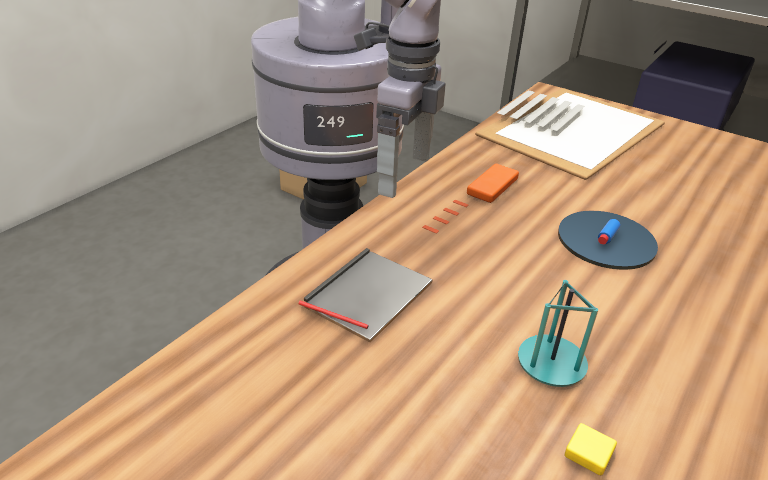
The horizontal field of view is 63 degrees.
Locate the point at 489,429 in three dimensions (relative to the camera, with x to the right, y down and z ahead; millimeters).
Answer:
(138, 247, 821)

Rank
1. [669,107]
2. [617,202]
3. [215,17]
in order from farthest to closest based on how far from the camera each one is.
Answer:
[215,17], [669,107], [617,202]

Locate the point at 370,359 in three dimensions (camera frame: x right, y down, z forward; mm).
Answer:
(-20, 173, 914)

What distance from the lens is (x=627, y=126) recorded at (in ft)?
5.16

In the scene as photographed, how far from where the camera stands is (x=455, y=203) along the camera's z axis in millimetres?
1270

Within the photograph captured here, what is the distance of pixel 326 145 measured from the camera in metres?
1.33

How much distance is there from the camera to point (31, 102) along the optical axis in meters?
2.28

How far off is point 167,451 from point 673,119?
146.8 centimetres

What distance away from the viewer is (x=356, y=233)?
1.17 metres

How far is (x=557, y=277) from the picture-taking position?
108.8 centimetres

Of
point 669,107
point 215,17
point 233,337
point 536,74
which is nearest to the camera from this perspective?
point 233,337

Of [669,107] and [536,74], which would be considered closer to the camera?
[669,107]

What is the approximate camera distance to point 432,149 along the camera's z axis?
10.043 ft

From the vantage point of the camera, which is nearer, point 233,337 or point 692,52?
point 233,337

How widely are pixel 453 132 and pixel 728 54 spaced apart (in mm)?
1325

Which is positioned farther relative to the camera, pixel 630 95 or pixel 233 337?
pixel 630 95

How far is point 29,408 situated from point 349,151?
116.6 centimetres

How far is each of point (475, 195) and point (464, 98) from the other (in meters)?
2.15

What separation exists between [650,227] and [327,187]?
28.56 inches

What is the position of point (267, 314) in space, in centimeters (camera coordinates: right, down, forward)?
(-18.2, 11.6, 98.2)

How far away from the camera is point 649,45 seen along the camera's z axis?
2668mm

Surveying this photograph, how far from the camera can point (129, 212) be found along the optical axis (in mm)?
2513

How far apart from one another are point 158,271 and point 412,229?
1342mm
